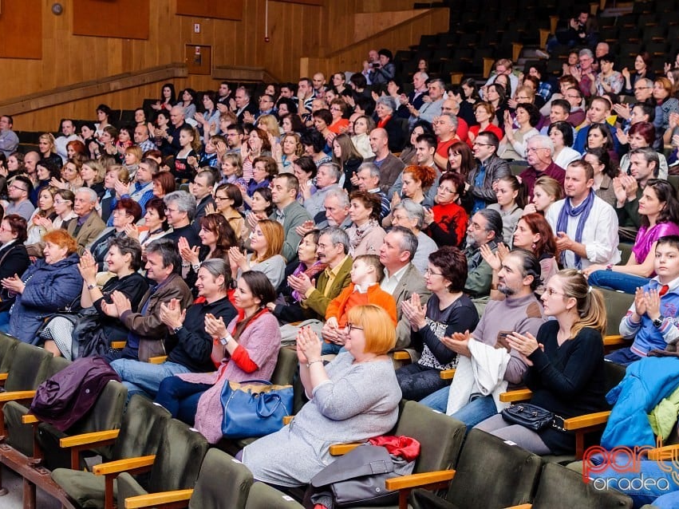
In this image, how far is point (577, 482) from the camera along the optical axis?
2.38 metres

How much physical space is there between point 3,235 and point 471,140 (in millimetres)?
3375

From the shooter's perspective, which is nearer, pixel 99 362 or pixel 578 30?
pixel 99 362

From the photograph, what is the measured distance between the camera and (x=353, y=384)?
291 cm

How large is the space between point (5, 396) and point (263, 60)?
9519mm

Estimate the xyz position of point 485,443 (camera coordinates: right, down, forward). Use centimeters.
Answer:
(44, 56, 269)

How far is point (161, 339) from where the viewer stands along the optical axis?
3.93 meters

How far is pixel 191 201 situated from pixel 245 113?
420 centimetres

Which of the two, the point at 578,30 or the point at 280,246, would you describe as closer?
the point at 280,246

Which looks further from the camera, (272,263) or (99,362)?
(272,263)

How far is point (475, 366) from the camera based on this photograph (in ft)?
10.3

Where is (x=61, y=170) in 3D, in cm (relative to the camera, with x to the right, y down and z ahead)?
(-236, -71, 760)

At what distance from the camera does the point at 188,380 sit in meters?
3.58

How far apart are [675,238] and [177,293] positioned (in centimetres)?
210

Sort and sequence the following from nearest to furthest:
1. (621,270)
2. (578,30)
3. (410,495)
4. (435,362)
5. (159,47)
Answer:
(410,495), (435,362), (621,270), (578,30), (159,47)

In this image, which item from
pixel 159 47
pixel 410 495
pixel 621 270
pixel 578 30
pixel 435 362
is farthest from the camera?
pixel 159 47

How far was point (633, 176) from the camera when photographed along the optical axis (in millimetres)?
4842

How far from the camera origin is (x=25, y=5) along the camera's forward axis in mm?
10493

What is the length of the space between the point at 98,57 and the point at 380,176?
6.71m

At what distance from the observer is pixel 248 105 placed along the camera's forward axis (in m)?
9.77

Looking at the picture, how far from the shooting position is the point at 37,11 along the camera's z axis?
10.6 meters

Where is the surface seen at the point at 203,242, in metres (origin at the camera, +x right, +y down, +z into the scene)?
(-0.70, -0.06, 4.62)

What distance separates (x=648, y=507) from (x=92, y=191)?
171 inches
